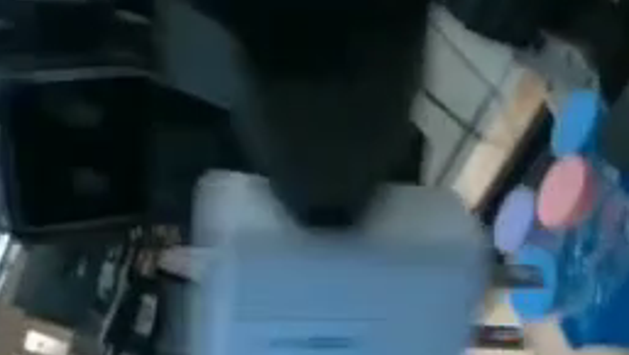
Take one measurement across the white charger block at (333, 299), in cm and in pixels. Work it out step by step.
True size ≈ 4.3 cm
Opposite edges: (198, 293), (479, 307)
Apparent size = √((479 - 198)² + (307 - 293)²) = 281 px
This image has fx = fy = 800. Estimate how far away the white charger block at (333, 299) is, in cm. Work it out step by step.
Distance = focal length · true size / apparent size = 800 · 4.3 / 281 = 12.2 cm
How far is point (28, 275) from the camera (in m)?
4.040
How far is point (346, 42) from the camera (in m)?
0.160
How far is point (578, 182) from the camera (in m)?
0.454
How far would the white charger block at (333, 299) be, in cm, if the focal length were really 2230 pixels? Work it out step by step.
Distance = focal length · true size / apparent size = 2230 · 4.3 / 281 = 34.1 cm
